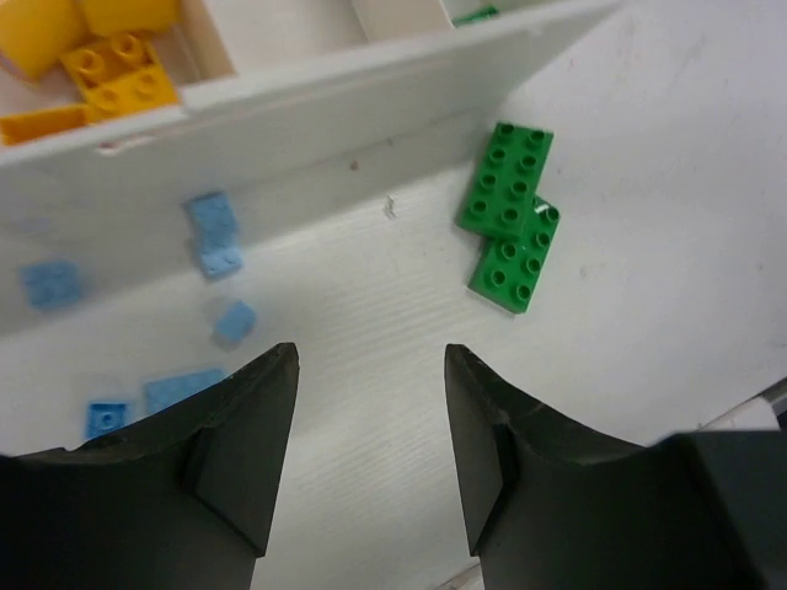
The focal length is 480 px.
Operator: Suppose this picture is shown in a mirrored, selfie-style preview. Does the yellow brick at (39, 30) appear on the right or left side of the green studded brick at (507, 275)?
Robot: right
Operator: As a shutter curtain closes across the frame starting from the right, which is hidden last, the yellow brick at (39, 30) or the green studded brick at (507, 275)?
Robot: the yellow brick
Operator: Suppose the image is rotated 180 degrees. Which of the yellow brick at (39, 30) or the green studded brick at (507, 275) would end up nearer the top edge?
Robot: the green studded brick
